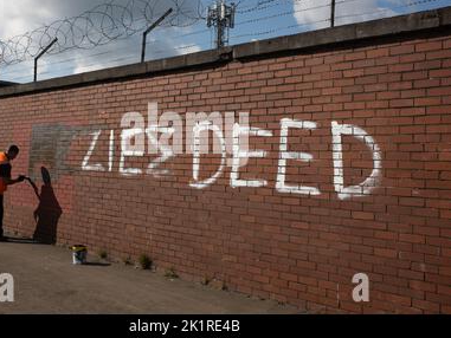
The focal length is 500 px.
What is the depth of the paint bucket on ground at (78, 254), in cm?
703.9
